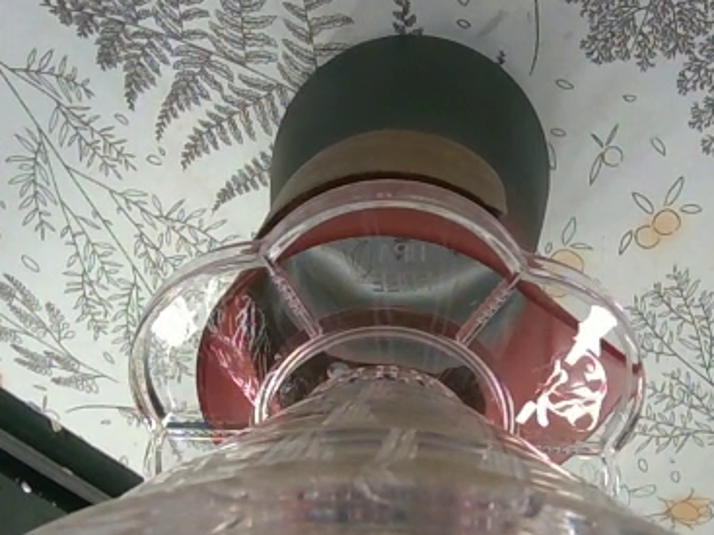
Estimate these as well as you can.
Could you figure out which of the surface at (65, 508) and the surface at (263, 195) is farther away?
The surface at (65, 508)
What distance separates the surface at (343, 265) from the camera? Answer in cm. Roughly is fine.
14 cm
Relative to the camera, is the surface at (639, 463) nearer than the surface at (154, 107)?
No
Report the depth value at the surface at (366, 102). Answer in cm. Roughly is fine.
22 cm
Kindly provide the distance between the surface at (639, 463) and the surface at (343, 265). Answer in cm. Roughly is fine.
22 cm
From where this photo was taken, how far away is the surface at (650, 434)? Answer in cm. Roughly is fine.
30 cm
